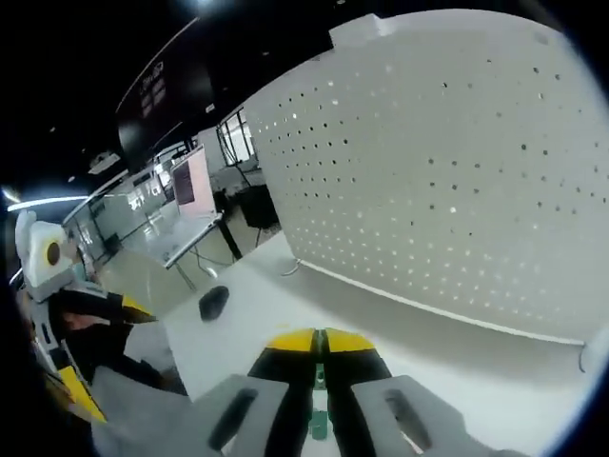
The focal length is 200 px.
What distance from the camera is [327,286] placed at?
391mm

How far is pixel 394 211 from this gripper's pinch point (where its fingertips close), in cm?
16.0

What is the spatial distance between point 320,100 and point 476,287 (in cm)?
31.4

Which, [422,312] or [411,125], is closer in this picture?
[411,125]

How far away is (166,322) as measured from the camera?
14.69 inches

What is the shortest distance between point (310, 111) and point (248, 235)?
263.4cm

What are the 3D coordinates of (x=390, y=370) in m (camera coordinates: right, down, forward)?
(0.098, 0.185, 0.213)

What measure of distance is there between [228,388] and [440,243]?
0.804 feet

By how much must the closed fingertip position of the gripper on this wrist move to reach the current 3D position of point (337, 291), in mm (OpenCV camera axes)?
(26, 55, 244)

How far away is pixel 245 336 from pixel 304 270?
0.199 meters

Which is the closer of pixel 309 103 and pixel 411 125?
pixel 411 125

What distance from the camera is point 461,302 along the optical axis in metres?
0.223

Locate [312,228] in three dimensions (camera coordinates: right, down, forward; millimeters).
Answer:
(-10, -11, 374)

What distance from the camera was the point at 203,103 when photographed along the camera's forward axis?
1.203 feet

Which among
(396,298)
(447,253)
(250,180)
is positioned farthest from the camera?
(250,180)

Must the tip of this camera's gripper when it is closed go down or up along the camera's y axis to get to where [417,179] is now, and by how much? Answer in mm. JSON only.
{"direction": "up", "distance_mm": 114}

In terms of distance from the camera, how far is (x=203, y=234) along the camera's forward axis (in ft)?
1.813

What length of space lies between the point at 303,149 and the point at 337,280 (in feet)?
0.837

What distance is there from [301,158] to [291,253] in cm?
28.8

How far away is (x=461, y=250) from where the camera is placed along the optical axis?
194mm

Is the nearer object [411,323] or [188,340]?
[411,323]

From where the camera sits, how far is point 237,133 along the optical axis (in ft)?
16.706

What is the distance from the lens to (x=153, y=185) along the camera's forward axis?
163.55 inches

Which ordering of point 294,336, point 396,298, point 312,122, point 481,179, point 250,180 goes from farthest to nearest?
point 250,180 > point 396,298 > point 312,122 > point 481,179 > point 294,336

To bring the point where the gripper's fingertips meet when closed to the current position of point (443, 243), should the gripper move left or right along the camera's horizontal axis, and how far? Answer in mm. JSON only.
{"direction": "right", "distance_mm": 139}

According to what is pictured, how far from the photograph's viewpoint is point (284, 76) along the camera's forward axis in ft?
0.727

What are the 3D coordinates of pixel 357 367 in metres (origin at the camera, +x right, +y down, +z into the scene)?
(0.015, 0.052, 0.065)
